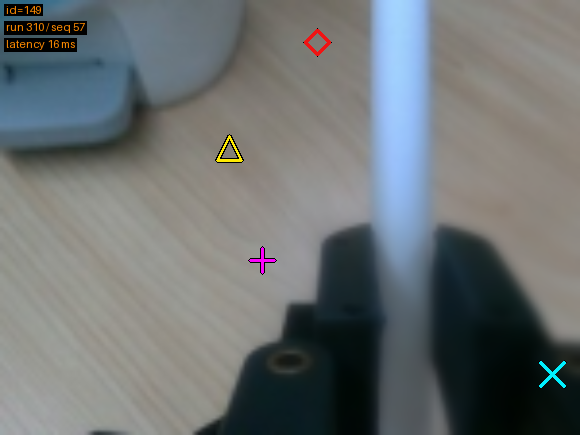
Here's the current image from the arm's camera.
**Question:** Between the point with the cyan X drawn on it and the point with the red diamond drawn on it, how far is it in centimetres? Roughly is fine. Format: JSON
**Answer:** {"estimate_cm": 27}

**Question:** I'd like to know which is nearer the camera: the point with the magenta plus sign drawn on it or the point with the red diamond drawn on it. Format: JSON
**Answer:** {"estimate": "point with the magenta plus sign drawn on it"}

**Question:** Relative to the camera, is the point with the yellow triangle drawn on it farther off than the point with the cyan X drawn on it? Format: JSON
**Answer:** {"estimate": true}

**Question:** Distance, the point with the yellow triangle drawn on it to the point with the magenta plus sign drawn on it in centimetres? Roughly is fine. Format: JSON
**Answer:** {"estimate_cm": 6}

